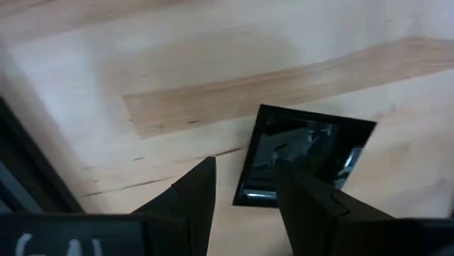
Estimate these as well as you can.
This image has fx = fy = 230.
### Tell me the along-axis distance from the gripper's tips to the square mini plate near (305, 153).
2.5 centimeters

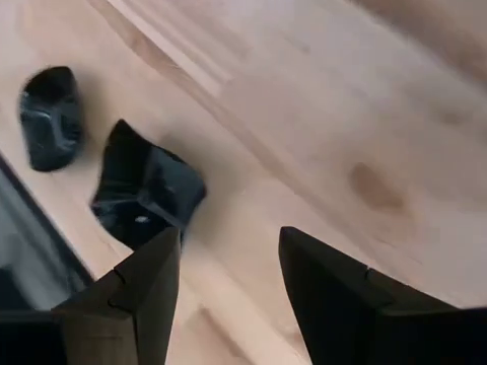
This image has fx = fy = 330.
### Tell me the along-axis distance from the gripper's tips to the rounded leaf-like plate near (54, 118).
19.7 centimeters

